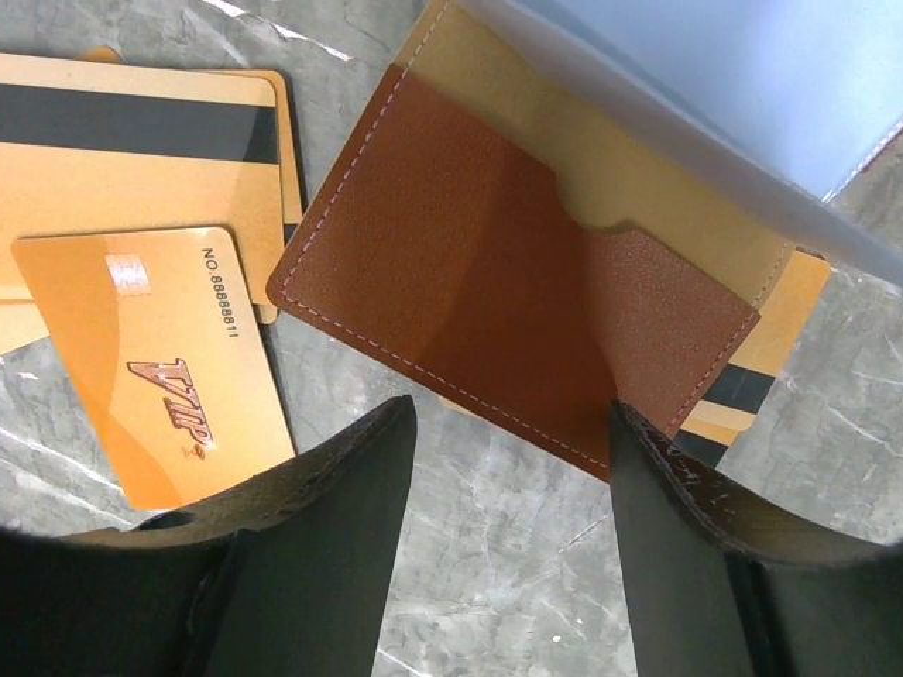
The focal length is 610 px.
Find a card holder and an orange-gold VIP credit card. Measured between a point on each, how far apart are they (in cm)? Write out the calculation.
Card holder: pixel (542, 316), depth: about 13.8 cm
Orange-gold VIP credit card: pixel (138, 292), depth: about 15.3 cm
Difference across the image: about 10.2 cm
Depth difference = 15.3 - 13.8 = 1.5 cm
Straight-line distance = sqrt(difference across the image^2 + depth difference^2) = sqrt(10.2^2 + 1.5^2) = 10.3 cm
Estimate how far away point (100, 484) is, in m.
0.181
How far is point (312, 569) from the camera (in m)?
0.081
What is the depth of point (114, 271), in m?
0.150
